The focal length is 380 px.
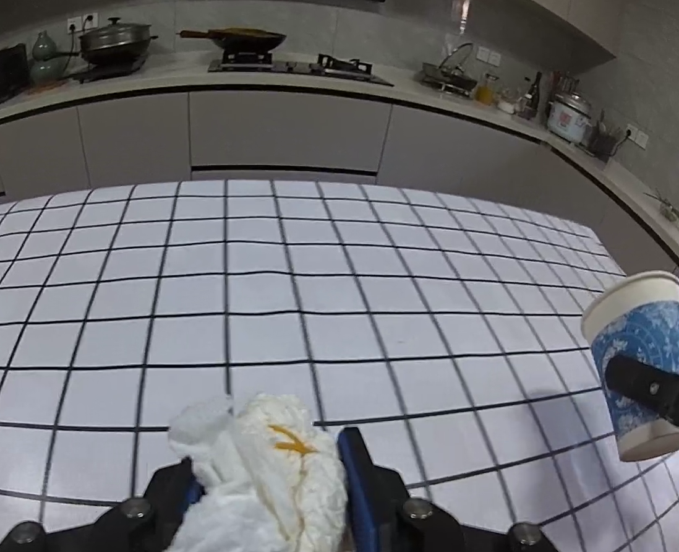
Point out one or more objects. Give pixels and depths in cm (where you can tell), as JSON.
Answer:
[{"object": "blue-and-white cup", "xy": [648, 332]}, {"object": "white table", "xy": [51, 315], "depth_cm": 19.8}, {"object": "crumpled white tissue", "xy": [261, 525], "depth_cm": 7.0}]

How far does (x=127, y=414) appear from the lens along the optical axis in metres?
0.16

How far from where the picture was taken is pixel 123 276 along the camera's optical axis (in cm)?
24.0

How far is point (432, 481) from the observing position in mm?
169

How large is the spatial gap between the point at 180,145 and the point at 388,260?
1292 millimetres

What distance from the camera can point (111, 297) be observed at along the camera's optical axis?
0.728 feet

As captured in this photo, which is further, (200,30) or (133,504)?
(200,30)

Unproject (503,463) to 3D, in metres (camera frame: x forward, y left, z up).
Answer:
(0.184, -0.099, -0.101)

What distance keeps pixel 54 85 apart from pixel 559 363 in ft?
6.42

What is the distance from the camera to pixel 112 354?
0.19 meters

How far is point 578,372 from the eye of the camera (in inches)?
10.21

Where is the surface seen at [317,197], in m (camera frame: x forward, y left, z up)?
(0.377, 0.020, 0.079)

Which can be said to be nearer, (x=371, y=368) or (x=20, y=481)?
(x=20, y=481)

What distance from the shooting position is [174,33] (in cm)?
145.7

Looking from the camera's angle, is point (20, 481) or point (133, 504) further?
point (20, 481)

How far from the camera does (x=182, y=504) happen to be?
7.1 cm

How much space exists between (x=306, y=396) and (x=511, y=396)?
0.14 metres

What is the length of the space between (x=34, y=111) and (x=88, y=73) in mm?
291
